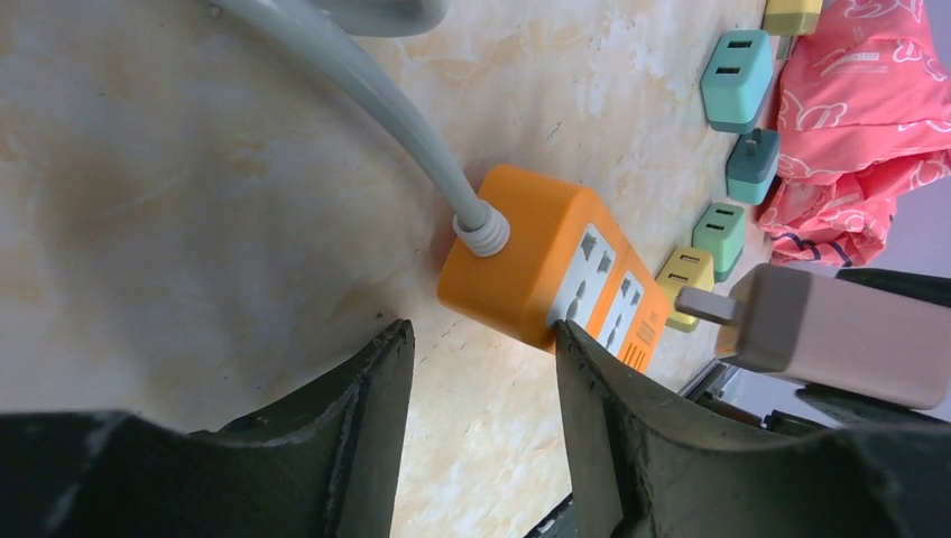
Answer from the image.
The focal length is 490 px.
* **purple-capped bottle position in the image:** Can't see any purple-capped bottle.
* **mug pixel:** Not visible.
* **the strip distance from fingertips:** 3 centimeters.
